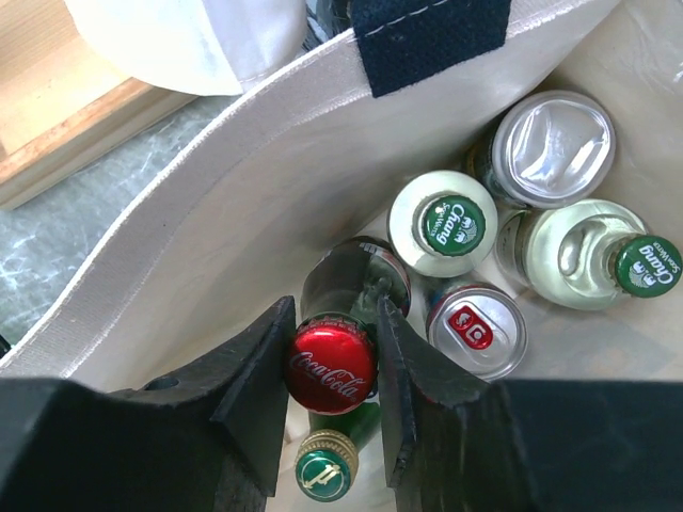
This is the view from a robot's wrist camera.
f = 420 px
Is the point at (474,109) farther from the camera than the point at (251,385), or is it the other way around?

the point at (474,109)

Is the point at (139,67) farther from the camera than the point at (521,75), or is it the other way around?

the point at (521,75)

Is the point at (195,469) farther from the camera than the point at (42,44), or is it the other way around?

the point at (42,44)

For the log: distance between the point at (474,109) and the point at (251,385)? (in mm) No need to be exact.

approximately 148 mm

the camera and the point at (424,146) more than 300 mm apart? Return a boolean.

false

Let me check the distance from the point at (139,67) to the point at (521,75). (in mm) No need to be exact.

approximately 131 mm

